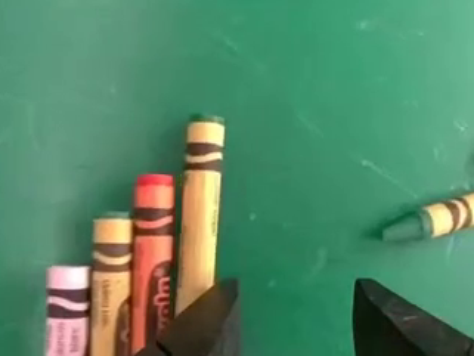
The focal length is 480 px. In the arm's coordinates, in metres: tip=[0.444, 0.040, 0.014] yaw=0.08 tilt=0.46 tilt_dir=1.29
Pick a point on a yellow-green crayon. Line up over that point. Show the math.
Yellow-green crayon: at (111, 226)
Where the gripper would land: (295, 301)
Offset right in the picture ≈ -0.044 m
Offset up in the picture ≈ 0.018 m
Picture right, in the arm's axes = (cos(yaw), sin(yaw)) = (cos(0.08), sin(0.08)) = (0.997, 0.080)
Picture up, in the arm's axes = (-sin(yaw), cos(yaw)) = (-0.080, 0.997)
Move = offset right × picture right + offset up × picture up = -0.044 × (0.997, 0.080) + 0.018 × (-0.080, 0.997) = (-0.045, 0.014) m
Goal = tip + move = (0.444, 0.040) + (-0.045, 0.014) = (0.399, 0.054) m
Distance to move = √((-0.045)² + 0.014²) = 0.047 m
Lined up already (within 0.02 m)? 0.047 ≥ 0.02, so no
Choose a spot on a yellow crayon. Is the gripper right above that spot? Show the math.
Yellow crayon: at (207, 126)
Where the gripper would land: (295, 301)
Offset right in the picture ≈ -0.023 m
Offset up in the picture ≈ 0.042 m
Picture right, in the arm's axes = (cos(yaw), sin(yaw)) = (cos(0.08), sin(0.08)) = (0.997, 0.080)
Picture up, in the arm's axes = (-sin(yaw), cos(yaw)) = (-0.080, 0.997)
Move = offset right × picture right + offset up × picture up = -0.023 × (0.997, 0.080) + 0.042 × (-0.080, 0.997) = (-0.026, 0.040) m
Goal = tip + move = (0.444, 0.040) + (-0.026, 0.040) = (0.418, 0.080) m
Distance to move = √((-0.026)² + 0.040²) = 0.048 m
Lined up (within 0.02 m)? 0.048 ≥ 0.02, so no
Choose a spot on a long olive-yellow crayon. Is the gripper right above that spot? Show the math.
Long olive-yellow crayon: at (452, 214)
Where the gripper would land: (295, 301)
Offset right in the picture ≈ 0.041 m
Offset up in the picture ≈ 0.022 m
Picture right, in the arm's axes = (cos(yaw), sin(yaw)) = (cos(0.08), sin(0.08)) = (0.997, 0.080)
Picture up, in the arm's axes = (-sin(yaw), cos(yaw)) = (-0.080, 0.997)
Move = offset right × picture right + offset up × picture up = 0.041 × (0.997, 0.080) + 0.022 × (-0.080, 0.997) = (0.039, 0.025) m
Goal = tip + move = (0.444, 0.040) + (0.039, 0.025) = (0.483, 0.065) m
Distance to move = √(0.039² + 0.025²) = 0.046 m
Lined up (within 0.02 m)? 0.046 ≥ 0.02, so no
